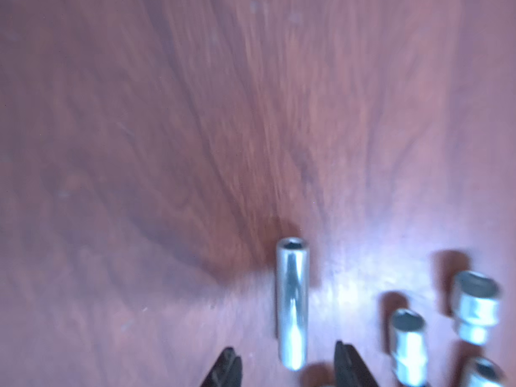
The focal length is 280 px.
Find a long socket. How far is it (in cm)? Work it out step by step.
Pixel: (291, 301)
Edges: (290, 370), (293, 237)
Size in pixels = √((293 - 290)² + (370 - 237)²) = 133 px
Actual size ≈ 5.1 cm
Distance = focal length · actual size / size in pixels = 280 · 5.1 / 133 = 10.7 cm
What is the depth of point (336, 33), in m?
0.09
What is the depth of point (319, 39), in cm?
9.2
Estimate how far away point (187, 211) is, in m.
0.10
